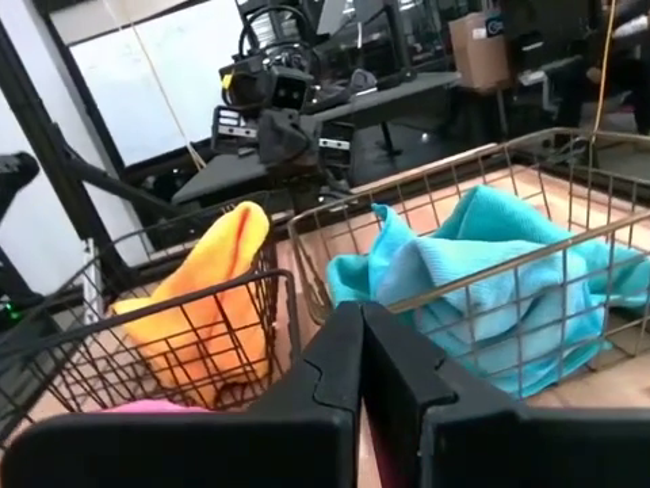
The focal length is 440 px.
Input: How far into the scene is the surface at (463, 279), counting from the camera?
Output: 226 mm.
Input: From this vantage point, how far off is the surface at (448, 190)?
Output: 724 mm.
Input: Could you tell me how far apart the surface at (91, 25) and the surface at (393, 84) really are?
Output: 2621 mm.
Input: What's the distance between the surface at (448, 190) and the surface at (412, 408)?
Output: 696 mm.
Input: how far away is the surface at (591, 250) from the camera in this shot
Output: 305 mm.
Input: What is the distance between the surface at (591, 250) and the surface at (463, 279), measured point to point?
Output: 139 mm.
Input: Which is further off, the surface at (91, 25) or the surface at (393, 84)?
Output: The surface at (91, 25).
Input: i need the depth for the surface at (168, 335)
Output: 364 mm.
